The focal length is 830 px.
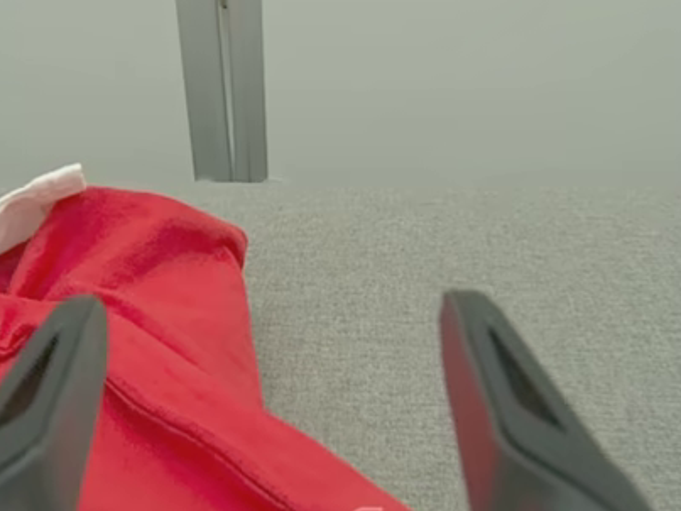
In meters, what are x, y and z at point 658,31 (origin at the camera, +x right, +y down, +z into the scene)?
(0.266, -0.189, 0.737)

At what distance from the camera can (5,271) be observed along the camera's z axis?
277mm

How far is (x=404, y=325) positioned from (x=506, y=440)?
25.9 cm

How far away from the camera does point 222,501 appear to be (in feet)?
0.696

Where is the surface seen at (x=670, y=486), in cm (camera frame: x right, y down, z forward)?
(10.3, 7.3, 27.5)

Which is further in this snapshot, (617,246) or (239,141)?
(239,141)

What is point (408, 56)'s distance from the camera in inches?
29.77

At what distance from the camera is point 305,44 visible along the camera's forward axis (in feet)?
2.478

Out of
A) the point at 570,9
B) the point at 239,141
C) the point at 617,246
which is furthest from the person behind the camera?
the point at 239,141

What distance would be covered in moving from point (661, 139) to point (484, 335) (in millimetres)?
741

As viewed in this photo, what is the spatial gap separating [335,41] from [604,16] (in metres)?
0.227

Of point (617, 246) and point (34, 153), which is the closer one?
point (617, 246)

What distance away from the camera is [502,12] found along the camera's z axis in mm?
735

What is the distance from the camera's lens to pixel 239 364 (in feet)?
0.872

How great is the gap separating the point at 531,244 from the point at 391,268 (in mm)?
73

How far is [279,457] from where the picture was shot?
0.711 ft

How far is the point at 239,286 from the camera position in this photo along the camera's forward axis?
0.306 m

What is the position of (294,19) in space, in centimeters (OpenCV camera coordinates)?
(-4.1, -21.0, 74.5)

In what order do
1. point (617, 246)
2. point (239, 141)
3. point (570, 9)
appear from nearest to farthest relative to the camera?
point (617, 246)
point (570, 9)
point (239, 141)

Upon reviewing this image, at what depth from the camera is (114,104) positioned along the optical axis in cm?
78.4

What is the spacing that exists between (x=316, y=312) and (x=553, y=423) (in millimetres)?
266

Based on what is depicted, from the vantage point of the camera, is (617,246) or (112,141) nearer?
(617,246)

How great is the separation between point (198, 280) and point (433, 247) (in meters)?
0.152
